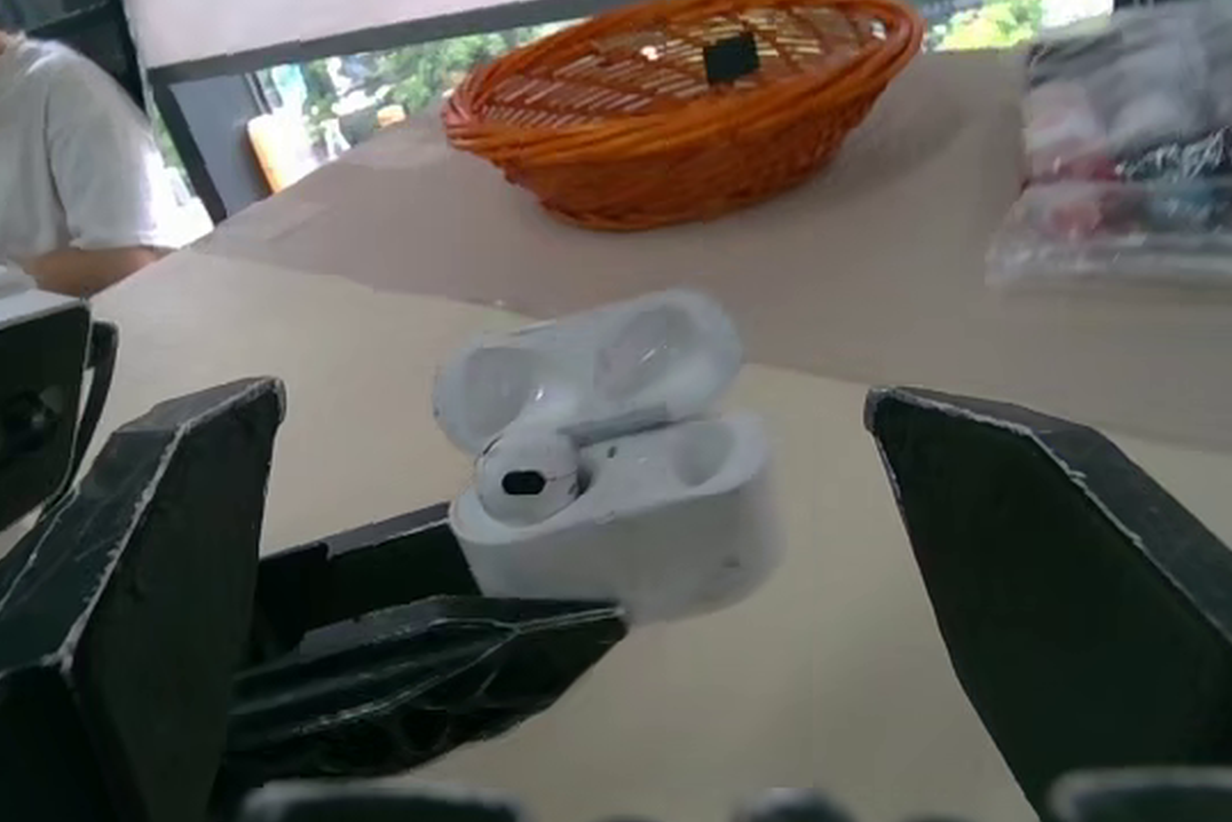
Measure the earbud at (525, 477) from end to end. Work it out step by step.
Actual size ~ 1.7 cm
Edge pixels: (477, 477), (582, 477)
Apparent size = 582 - 477 = 105 px
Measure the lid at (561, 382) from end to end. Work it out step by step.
Actual size ~ 5.2 cm
Edge pixels: (436, 414), (738, 339)
Apparent size = sqrt((738 - 436)**2 + (414 - 339)**2) = 311 px
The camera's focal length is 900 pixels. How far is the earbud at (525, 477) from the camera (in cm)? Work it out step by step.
Distance from the camera = focal length * actual size / apparent size = 900 * 1.7 / 105 = 14.6 cm
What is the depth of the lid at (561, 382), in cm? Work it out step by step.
Distance from the camera = focal length * actual size / apparent size = 900 * 5.2 / 311 = 15.0 cm
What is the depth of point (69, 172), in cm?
120.6
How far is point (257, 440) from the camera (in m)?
0.09
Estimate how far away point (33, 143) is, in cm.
121.9
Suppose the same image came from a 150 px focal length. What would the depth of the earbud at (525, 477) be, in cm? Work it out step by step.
Distance from the camera = focal length * actual size / apparent size = 150 * 1.7 / 105 = 2.4 cm
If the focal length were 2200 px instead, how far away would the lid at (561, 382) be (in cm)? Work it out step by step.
Distance from the camera = focal length * actual size / apparent size = 2200 * 5.2 / 311 = 36.8 cm
